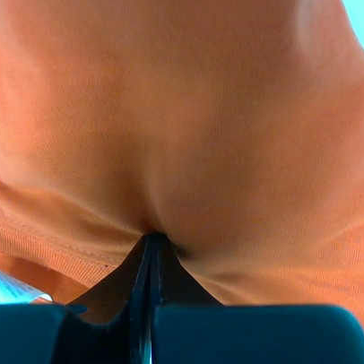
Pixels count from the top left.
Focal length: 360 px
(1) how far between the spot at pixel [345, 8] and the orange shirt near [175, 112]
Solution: 52 millimetres
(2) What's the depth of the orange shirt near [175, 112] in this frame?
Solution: 108 millimetres
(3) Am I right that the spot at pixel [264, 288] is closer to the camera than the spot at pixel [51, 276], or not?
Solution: yes
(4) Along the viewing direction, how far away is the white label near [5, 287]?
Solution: 164 millimetres
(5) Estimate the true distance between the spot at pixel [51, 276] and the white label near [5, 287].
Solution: 22 millimetres
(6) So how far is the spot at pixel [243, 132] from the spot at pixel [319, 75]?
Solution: 25 millimetres
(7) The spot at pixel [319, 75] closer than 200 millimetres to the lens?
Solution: yes
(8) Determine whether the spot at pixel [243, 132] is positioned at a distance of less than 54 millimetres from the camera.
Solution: no
